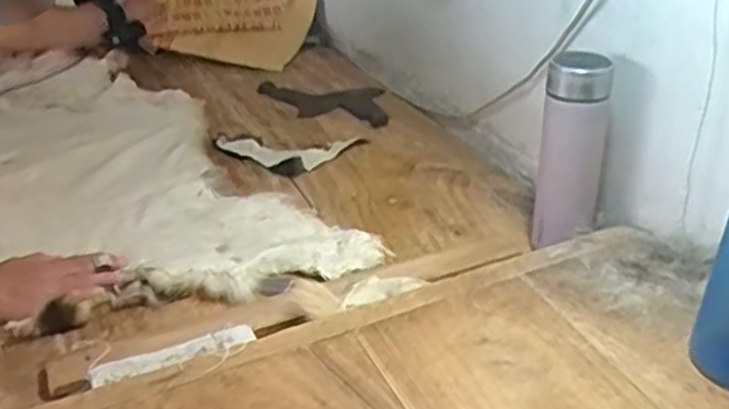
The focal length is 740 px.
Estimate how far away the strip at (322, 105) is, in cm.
127.3
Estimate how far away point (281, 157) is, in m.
1.089
